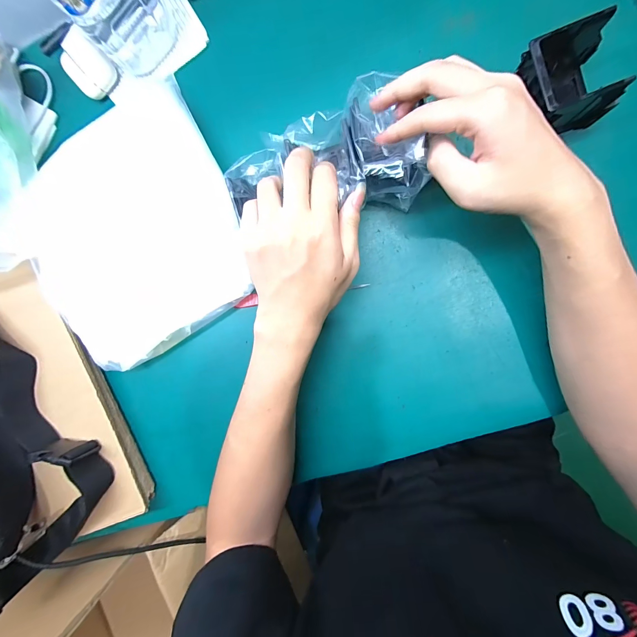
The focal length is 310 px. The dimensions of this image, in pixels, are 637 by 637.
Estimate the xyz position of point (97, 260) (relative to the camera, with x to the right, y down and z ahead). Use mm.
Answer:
(-270, -71, 379)

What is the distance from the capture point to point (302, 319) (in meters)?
0.258

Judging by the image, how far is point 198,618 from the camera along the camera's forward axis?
25.5 centimetres

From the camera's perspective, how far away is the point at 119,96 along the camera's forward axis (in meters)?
0.356

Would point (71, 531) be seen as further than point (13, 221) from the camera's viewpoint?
Yes

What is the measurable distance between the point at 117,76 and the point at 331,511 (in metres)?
0.570

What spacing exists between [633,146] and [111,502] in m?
0.652

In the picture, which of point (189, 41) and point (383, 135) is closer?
point (383, 135)

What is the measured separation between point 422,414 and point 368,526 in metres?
0.142

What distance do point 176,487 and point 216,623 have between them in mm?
171

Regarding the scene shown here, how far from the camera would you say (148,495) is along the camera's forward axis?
0.359 m

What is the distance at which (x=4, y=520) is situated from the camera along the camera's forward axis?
12.26 inches

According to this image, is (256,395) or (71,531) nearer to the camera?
(256,395)

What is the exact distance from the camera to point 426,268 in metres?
0.318

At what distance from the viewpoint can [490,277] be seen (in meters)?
0.311

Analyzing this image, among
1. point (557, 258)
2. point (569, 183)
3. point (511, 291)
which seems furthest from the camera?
point (511, 291)

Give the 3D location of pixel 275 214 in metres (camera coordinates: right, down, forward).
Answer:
(-0.034, -0.083, 0.249)

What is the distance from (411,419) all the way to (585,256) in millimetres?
210

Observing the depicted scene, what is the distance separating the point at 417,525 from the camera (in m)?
0.323

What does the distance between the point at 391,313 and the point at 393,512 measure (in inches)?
8.89

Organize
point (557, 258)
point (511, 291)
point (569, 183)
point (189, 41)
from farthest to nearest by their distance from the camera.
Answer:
1. point (189, 41)
2. point (511, 291)
3. point (557, 258)
4. point (569, 183)

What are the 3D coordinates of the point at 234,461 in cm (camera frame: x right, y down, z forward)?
(-7.7, 13.2, 28.7)

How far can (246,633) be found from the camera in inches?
9.25
